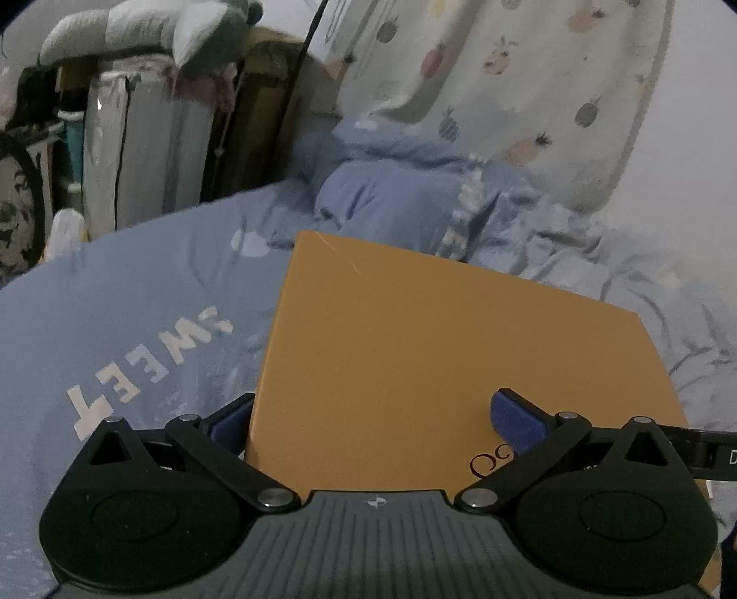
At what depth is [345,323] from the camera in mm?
153

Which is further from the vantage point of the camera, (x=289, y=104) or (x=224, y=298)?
(x=289, y=104)

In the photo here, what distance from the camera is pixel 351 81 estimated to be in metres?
1.072

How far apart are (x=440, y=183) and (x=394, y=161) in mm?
258

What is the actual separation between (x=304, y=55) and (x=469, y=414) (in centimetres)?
131.3

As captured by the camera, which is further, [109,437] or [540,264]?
[540,264]

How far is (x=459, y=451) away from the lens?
125mm

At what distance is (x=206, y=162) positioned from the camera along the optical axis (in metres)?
0.989

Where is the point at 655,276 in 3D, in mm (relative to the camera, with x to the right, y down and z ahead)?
(781, -106, 756)

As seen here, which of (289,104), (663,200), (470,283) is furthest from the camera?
(289,104)

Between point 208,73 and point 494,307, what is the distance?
2.657ft

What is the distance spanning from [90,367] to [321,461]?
1.280 feet

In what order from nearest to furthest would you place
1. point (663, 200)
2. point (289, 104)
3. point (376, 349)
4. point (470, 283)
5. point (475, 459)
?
1. point (475, 459)
2. point (376, 349)
3. point (470, 283)
4. point (663, 200)
5. point (289, 104)

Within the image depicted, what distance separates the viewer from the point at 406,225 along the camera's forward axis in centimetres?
64.5

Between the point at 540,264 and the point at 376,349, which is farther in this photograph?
the point at 540,264

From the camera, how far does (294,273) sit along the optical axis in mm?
166

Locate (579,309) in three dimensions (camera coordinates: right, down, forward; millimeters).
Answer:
(133, -2, 207)

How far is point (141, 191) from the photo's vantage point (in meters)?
0.753

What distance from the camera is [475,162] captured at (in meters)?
0.937

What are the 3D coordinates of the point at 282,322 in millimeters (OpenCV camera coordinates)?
(-43, 4, 144)

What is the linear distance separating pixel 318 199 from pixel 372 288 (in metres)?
0.684

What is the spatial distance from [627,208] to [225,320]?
1187 mm

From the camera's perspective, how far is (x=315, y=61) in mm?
1063
